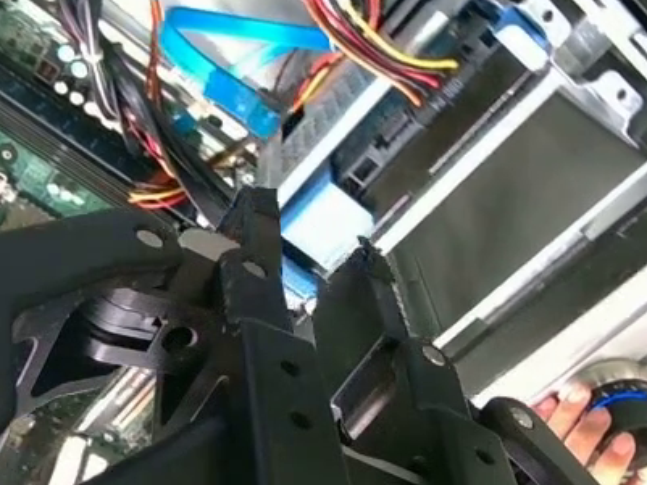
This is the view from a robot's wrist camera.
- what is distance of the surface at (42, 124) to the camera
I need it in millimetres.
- around 319 mm
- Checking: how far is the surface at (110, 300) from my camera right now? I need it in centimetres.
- around 9.8 cm
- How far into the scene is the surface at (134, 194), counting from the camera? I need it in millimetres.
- around 297 mm
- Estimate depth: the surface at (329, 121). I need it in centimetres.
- around 23.4 cm
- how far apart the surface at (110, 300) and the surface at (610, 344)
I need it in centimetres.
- around 43.5 cm
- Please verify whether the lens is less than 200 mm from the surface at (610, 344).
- no
